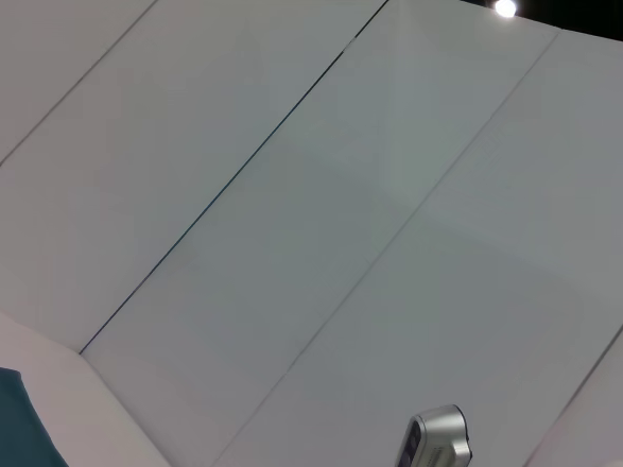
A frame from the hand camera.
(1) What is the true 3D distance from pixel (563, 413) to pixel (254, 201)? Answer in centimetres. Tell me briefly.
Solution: Roughly 66.4 cm in a straight line.
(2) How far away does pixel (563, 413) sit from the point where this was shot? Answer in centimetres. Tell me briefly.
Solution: Approximately 87.7 cm.
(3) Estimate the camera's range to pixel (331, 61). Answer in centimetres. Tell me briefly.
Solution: Approximately 135.8 cm.
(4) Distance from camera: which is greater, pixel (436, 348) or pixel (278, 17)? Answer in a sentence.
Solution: Pixel (278, 17) is further.
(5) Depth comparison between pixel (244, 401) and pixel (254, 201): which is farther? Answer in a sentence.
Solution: The farther one is pixel (254, 201).
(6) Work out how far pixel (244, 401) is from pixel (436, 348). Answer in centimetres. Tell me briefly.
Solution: Around 32.6 cm, point to point.
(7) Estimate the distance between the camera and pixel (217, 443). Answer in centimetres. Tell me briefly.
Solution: Roughly 104.5 cm from the viewpoint.
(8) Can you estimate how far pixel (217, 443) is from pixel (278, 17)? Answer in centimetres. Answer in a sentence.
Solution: The distance is about 77.1 cm.
